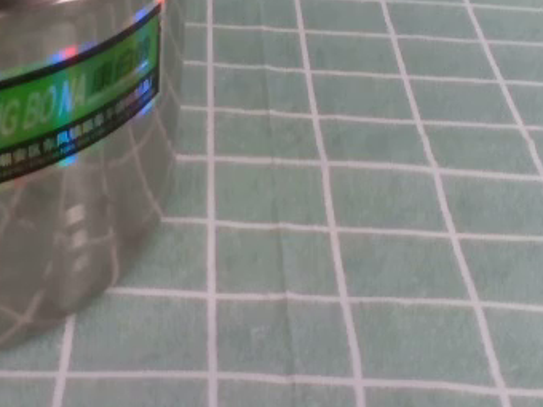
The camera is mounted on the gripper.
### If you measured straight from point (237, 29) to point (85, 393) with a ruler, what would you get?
240 mm

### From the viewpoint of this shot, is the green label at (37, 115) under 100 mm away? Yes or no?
No

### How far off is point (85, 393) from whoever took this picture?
302 mm

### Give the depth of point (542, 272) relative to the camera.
381 mm

